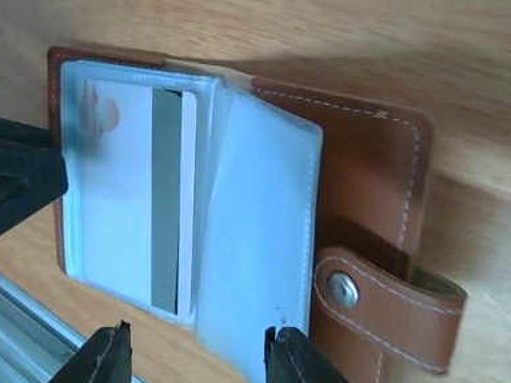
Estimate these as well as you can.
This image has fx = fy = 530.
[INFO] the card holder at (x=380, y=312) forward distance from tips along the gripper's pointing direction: 3.4cm.
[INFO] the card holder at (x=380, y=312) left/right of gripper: Right.
